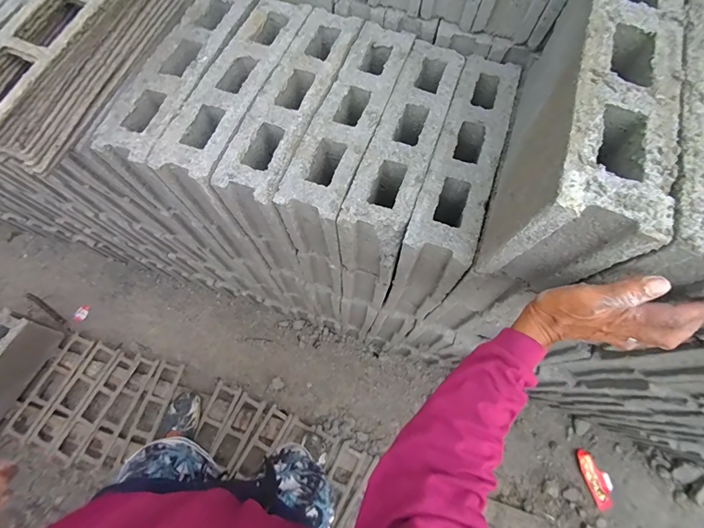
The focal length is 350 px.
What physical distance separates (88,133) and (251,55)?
11.14 inches

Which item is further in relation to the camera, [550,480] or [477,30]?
[550,480]

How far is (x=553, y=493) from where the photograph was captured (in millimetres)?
1295

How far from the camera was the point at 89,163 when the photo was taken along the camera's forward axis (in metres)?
0.579

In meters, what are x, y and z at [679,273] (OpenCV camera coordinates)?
(0.309, 0.009, 0.335)

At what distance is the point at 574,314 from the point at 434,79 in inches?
19.54

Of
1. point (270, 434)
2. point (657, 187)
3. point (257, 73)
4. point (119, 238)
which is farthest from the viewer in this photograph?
point (270, 434)

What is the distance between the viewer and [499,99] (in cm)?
59.5

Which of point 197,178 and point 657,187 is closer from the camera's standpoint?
point 657,187

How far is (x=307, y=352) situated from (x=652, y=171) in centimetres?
128.6

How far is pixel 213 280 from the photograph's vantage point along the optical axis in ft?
4.300

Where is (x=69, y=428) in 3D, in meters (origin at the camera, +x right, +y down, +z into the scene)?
(-1.009, 0.588, 1.266)

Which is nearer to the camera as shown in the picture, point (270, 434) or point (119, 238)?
point (119, 238)

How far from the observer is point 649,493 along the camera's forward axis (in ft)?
4.247

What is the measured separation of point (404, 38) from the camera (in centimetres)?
64.4

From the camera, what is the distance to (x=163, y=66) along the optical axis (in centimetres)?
59.8

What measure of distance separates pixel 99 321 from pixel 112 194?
975mm

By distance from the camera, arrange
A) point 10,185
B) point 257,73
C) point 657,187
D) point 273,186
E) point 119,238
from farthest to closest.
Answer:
point 119,238
point 10,185
point 257,73
point 273,186
point 657,187

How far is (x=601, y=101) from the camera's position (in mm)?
335

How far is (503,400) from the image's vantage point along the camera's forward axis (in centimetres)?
36.1

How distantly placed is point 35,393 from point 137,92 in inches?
53.20

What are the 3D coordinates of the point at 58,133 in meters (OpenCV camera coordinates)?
(-0.414, -0.184, 0.499)

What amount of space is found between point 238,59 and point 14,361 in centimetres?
136.0
